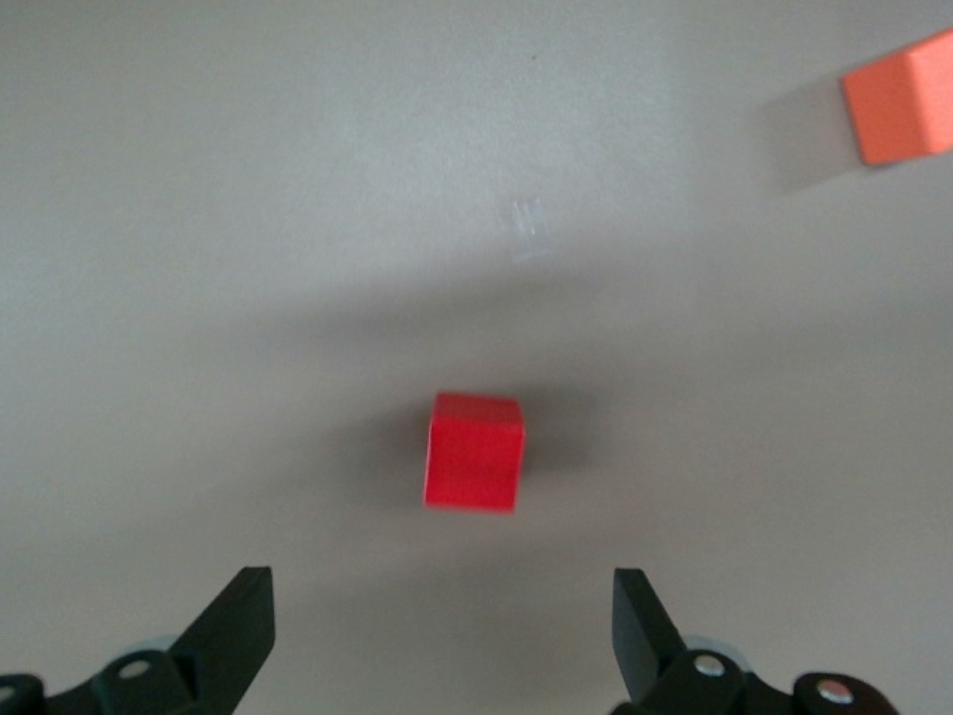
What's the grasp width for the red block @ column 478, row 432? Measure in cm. about 4.9 cm
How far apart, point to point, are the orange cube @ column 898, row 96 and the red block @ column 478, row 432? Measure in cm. about 26.0 cm
